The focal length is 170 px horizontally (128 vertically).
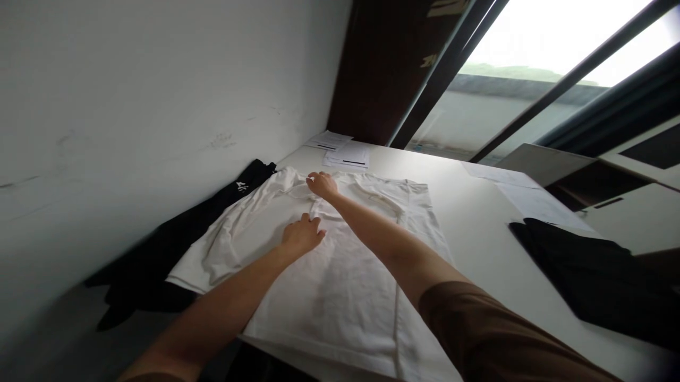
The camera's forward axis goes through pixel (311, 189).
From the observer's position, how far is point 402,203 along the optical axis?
0.59 meters

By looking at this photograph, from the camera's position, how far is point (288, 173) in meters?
0.62

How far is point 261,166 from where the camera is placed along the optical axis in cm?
60.1

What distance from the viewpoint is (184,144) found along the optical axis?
0.45 m

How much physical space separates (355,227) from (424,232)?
0.27m

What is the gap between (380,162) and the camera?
0.84 metres

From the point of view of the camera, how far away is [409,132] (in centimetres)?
176.3

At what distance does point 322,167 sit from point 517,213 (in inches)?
29.72

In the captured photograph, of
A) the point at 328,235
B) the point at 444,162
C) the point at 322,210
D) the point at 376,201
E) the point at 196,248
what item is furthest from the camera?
the point at 444,162

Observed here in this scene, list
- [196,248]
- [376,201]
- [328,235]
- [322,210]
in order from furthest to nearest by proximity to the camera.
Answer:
[376,201], [322,210], [328,235], [196,248]

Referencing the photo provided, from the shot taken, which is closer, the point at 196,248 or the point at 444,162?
the point at 196,248

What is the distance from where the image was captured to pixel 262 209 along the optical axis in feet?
1.68

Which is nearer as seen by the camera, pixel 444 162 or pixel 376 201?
pixel 376 201

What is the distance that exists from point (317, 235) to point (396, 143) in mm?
1972

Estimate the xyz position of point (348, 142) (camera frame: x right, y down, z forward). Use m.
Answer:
(0.224, -0.377, 0.991)

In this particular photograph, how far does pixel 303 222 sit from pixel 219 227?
0.721ft

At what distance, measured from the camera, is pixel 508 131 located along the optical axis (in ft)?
4.95

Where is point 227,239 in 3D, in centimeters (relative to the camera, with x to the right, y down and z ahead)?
(-19.7, 15.7, 39.6)

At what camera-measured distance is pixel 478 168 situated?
913 millimetres

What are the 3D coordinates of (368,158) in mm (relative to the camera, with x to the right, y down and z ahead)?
(299, -217, 862)

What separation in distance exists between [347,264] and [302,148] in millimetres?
724

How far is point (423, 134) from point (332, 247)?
305.6 centimetres

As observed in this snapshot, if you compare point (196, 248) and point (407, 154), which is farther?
point (407, 154)
